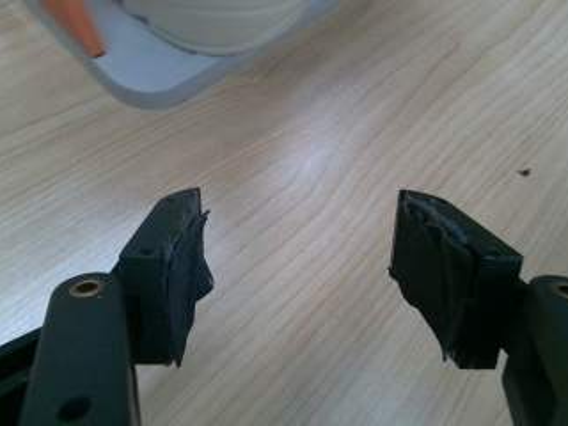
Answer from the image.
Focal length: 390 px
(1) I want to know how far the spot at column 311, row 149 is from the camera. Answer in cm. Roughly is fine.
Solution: About 19 cm.
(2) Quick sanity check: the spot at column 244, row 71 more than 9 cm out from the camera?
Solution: Yep.
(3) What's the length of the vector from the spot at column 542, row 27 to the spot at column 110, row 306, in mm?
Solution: About 352 mm.
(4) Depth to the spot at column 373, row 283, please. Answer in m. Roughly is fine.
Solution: About 0.18 m.
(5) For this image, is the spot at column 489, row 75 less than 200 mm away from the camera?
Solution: Nope.
